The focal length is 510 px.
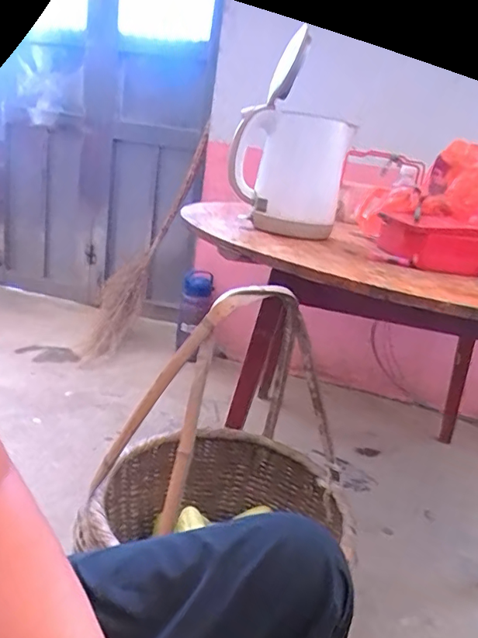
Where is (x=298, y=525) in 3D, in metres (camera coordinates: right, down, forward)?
(0.050, 0.174, 0.429)

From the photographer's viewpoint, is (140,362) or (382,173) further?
(140,362)

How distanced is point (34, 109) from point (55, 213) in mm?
404

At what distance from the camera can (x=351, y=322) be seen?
1.73 metres

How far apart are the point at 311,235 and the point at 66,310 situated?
55.71 inches

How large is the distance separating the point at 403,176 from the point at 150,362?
104.8 centimetres

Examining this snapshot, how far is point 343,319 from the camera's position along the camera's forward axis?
174.8cm

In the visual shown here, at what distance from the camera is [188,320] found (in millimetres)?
1768

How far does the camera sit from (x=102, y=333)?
1.87m

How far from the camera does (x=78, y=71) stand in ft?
6.18

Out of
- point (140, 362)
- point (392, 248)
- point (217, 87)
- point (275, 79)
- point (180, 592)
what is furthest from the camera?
point (140, 362)

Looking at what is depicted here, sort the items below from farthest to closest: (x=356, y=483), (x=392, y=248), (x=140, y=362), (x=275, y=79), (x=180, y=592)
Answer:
(x=140, y=362), (x=356, y=483), (x=392, y=248), (x=275, y=79), (x=180, y=592)

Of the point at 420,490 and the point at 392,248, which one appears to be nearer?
the point at 392,248

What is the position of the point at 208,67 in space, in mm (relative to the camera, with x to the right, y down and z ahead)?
(-101, -831, 1688)

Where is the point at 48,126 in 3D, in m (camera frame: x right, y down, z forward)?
(-0.758, -0.768, 2.036)

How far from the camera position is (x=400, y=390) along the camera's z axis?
182.9 cm

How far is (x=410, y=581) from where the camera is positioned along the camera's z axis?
1060 millimetres

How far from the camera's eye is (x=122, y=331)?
186.5 cm

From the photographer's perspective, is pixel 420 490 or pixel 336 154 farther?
pixel 420 490

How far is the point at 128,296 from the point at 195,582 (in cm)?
155.2

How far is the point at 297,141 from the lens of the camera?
3.097 feet

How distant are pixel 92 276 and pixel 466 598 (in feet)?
5.66

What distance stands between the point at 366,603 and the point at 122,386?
0.94m
